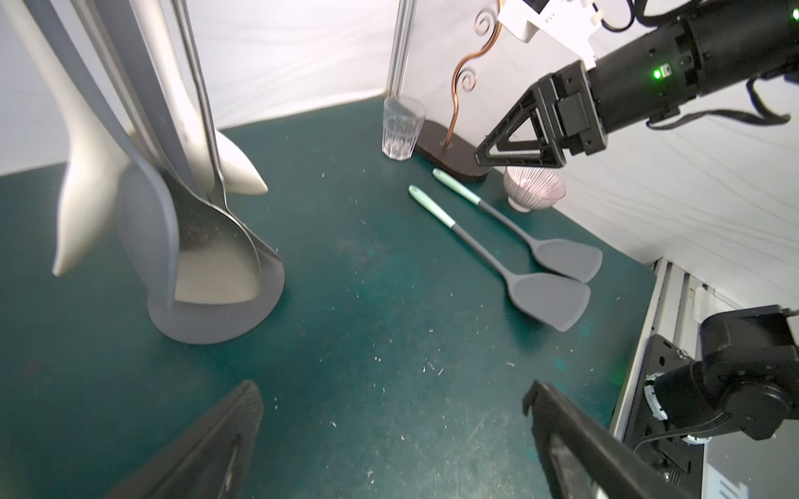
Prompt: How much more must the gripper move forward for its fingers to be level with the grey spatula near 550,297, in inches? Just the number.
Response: 9.5

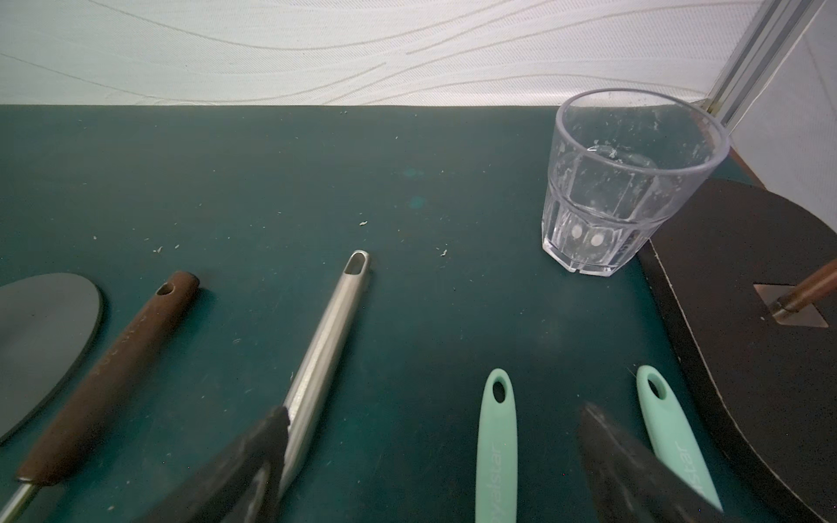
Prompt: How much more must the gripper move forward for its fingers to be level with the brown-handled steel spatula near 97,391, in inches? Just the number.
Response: 2.1

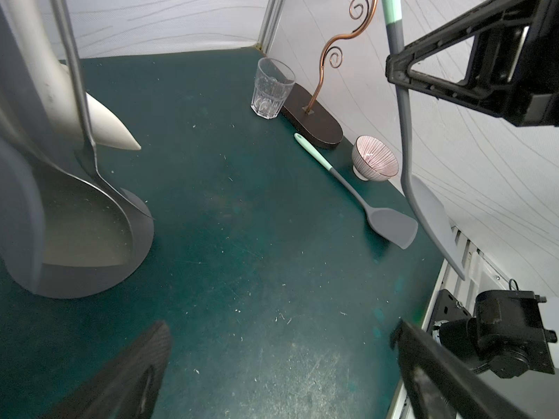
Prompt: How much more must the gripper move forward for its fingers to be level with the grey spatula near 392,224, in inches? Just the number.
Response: 13.2

